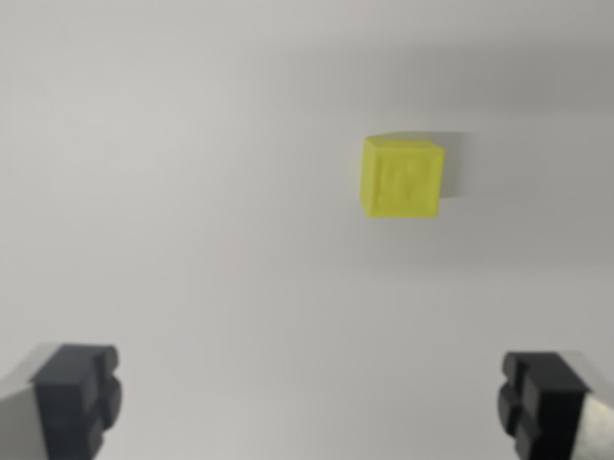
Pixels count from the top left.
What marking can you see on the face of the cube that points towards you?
It has a raised square border with a faint embossed shape inside it.
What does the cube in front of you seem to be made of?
Soft plastic or foam, by the look of it
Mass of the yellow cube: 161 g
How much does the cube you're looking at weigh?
161 g
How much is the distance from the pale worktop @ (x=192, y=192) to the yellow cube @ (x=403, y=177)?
181 millimetres
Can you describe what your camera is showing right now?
A small yellow cube rests on a plain light grey surface, with two dark gripper fingers showing at the bottom corners.
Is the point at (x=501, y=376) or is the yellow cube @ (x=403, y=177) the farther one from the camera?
the point at (x=501, y=376)
